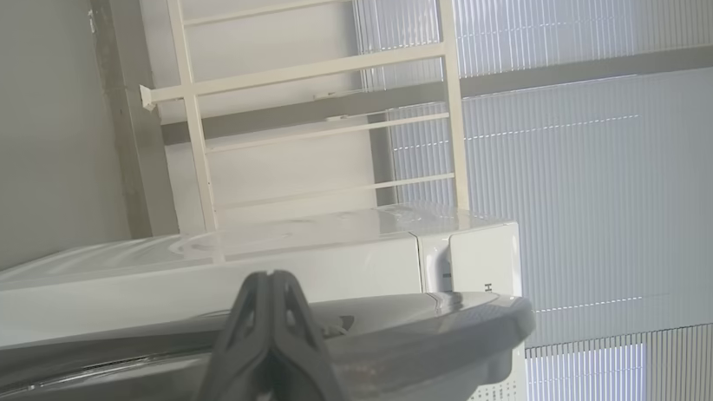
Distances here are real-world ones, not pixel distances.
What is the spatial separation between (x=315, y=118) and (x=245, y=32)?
29.6cm

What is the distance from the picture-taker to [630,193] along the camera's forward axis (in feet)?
4.339

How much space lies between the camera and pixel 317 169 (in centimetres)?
117.8

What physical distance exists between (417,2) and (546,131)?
0.502m

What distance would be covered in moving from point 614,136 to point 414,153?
0.561 metres

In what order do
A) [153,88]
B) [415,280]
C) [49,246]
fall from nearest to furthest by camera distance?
[415,280]
[49,246]
[153,88]

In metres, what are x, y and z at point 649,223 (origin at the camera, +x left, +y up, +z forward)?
(-0.829, -0.067, 1.344)

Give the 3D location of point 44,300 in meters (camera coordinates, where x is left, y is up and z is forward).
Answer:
(0.375, -0.123, 0.453)

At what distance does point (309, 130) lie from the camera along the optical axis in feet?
3.785

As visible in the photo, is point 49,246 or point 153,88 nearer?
point 49,246

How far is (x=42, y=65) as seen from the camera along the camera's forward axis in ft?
2.328

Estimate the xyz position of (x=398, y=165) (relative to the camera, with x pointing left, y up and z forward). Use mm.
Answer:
(-112, 94, 1192)

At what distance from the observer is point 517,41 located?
1.211 metres

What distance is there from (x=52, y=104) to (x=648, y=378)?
1.800 metres

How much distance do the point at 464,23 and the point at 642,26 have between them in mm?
468

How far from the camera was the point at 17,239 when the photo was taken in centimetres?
60.5

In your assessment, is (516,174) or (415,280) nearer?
(415,280)

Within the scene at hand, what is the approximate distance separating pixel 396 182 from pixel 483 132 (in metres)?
0.285

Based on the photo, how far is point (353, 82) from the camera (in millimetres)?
1142

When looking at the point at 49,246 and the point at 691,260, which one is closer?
the point at 49,246

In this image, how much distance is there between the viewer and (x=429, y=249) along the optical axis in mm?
480

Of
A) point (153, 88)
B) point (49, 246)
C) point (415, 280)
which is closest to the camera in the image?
point (415, 280)

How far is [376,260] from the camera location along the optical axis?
48.1cm
